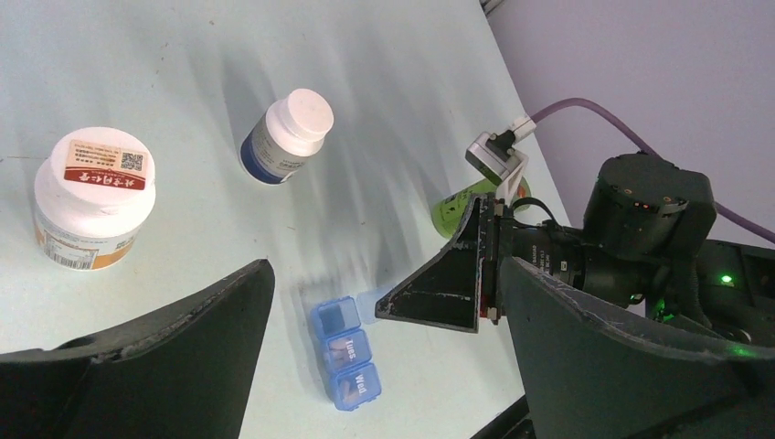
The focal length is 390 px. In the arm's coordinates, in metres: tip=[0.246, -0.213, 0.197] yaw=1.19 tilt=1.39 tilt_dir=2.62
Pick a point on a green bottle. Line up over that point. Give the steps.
Green bottle: pixel (448, 210)
Going straight down, the gripper lands at: (225, 342)
Offset right in the picture ≈ 0.213 m
Offset up in the picture ≈ 0.167 m
Picture right, in the arm's axes = (cos(yaw), sin(yaw)) = (cos(1.19), sin(1.19)) = (0.372, 0.928)
Picture up, in the arm's axes = (-sin(yaw), cos(yaw)) = (-0.928, 0.372)
Move = offset right × picture right + offset up × picture up = 0.213 × (0.372, 0.928) + 0.167 × (-0.928, 0.372) = (-0.076, 0.260) m
Goal = tip + move = (0.246, -0.213) + (-0.076, 0.260) = (0.170, 0.047) m
Distance to move = √((-0.076)² + 0.260²) = 0.271 m
Lined up before the move (within 0.02 m)? 0.271 ≥ 0.02, so no
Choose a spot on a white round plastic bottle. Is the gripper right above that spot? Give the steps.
White round plastic bottle: pixel (283, 141)
Going straight down, the gripper lands at: (225, 342)
Offset right in the picture ≈ -0.003 m
Offset up in the picture ≈ 0.138 m
Picture right, in the arm's axes = (cos(yaw), sin(yaw)) = (cos(1.19), sin(1.19)) = (0.372, 0.928)
Picture up, in the arm's axes = (-sin(yaw), cos(yaw)) = (-0.928, 0.372)
Move = offset right × picture right + offset up × picture up = -0.003 × (0.372, 0.928) + 0.138 × (-0.928, 0.372) = (-0.129, 0.049) m
Goal = tip + move = (0.246, -0.213) + (-0.129, 0.049) = (0.117, -0.164) m
Distance to move = √((-0.129)² + 0.049²) = 0.138 m
Lined up (within 0.02 m)? 0.138 ≥ 0.02, so no
